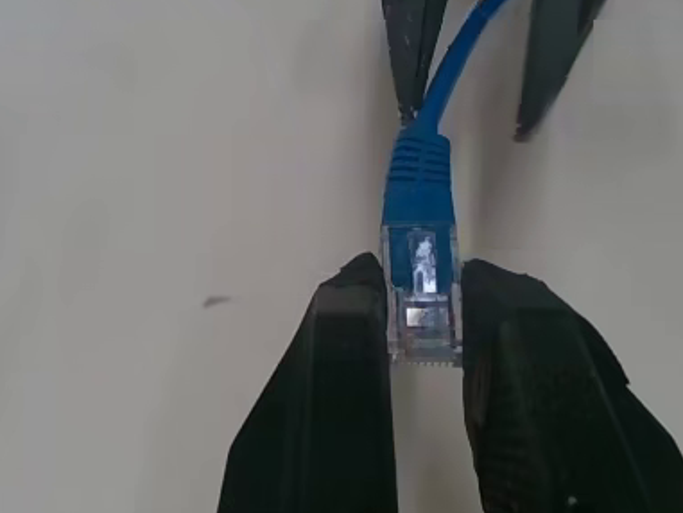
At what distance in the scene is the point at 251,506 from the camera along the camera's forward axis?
0.06 meters

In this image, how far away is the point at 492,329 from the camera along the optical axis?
0.266 feet

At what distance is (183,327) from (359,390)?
0.368 ft

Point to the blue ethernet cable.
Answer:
(418,171)

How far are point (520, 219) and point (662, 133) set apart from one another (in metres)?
0.05

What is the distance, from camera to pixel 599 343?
3.01 inches

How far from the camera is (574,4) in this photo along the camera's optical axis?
11.2cm

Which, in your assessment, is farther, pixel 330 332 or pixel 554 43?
pixel 554 43

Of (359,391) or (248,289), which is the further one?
(248,289)

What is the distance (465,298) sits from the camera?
90 millimetres

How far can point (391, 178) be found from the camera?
10.5cm

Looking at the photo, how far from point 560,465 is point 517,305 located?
0.076 feet

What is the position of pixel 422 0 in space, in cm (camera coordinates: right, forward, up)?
(1.4, 11.8, 4.4)

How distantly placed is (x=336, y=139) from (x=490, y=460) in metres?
0.14

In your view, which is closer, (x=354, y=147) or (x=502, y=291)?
(x=502, y=291)

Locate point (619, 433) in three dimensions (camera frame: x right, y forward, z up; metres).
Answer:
(0.026, 0.065, -0.016)

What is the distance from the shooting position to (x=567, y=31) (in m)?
0.11

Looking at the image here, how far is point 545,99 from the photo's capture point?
0.11 m
